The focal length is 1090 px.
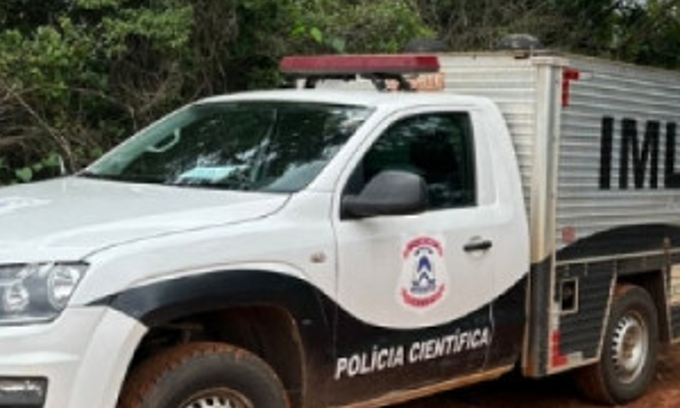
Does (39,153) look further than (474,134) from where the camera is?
Yes

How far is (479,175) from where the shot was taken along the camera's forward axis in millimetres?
5809

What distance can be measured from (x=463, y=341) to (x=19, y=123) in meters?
4.43

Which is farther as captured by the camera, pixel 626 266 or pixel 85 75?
pixel 85 75

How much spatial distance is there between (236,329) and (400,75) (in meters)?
1.87

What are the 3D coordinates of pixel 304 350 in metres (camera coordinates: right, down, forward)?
(-0.14, 0.63, 4.85)

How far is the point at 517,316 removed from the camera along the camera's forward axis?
597cm

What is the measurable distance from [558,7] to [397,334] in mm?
10051

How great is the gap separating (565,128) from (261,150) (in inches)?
73.6

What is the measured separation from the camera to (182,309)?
14.4 feet

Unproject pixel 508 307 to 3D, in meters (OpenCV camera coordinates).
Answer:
(0.92, 0.56, 5.89)

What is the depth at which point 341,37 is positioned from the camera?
8.93 m

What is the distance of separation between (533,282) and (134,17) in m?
4.17

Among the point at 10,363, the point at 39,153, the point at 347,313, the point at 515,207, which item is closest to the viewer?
the point at 10,363

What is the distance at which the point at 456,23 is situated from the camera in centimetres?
1240

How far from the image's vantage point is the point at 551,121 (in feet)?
20.0

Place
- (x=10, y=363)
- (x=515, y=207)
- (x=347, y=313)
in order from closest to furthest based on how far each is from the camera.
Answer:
(x=10, y=363) → (x=347, y=313) → (x=515, y=207)

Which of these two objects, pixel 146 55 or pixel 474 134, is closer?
pixel 474 134

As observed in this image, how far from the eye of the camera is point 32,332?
4.10m

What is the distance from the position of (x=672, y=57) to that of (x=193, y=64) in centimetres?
825

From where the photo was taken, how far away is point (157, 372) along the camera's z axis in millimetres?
4417

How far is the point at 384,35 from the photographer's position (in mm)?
9344

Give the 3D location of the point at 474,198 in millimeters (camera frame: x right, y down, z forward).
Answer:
(716, -29, 5751)
